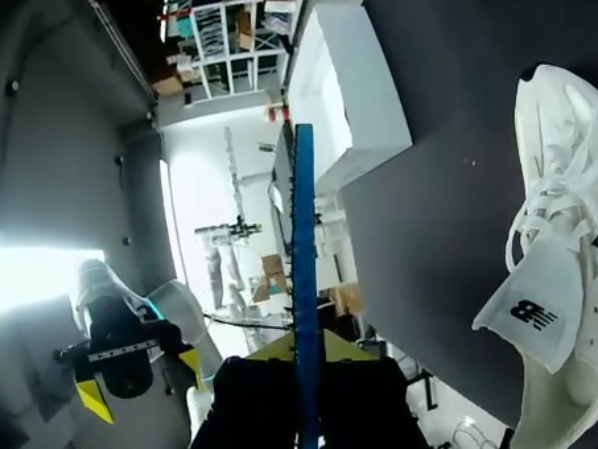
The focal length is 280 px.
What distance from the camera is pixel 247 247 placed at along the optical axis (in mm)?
4416

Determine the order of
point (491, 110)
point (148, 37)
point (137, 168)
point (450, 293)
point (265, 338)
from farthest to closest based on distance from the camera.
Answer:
1. point (137, 168)
2. point (148, 37)
3. point (265, 338)
4. point (450, 293)
5. point (491, 110)

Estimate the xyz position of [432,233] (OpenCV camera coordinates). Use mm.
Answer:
(200, 12, 386)

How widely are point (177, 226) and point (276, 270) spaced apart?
6.043ft

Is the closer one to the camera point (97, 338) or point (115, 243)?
point (97, 338)

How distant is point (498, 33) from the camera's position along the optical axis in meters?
0.173

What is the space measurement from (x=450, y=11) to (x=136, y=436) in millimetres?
4356

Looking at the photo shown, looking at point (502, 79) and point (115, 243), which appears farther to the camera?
point (115, 243)

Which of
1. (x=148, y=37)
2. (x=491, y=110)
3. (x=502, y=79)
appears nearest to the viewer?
(x=502, y=79)

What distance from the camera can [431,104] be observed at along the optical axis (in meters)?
0.321

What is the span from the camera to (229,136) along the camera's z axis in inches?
163.17

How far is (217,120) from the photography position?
4561mm

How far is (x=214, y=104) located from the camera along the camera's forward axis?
14.857ft

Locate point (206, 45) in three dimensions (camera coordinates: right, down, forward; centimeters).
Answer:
(-127.0, -241.2, 306.2)

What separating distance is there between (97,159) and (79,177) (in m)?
0.604

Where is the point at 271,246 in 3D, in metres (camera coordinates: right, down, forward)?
(-0.446, 0.346, 4.462)

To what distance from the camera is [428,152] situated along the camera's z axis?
355 mm

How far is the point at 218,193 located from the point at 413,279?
4.381 m

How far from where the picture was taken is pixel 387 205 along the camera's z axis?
51.8 cm

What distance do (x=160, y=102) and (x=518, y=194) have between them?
217.49 inches

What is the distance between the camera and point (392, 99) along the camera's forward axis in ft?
1.265

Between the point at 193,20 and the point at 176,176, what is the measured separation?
105.49 inches
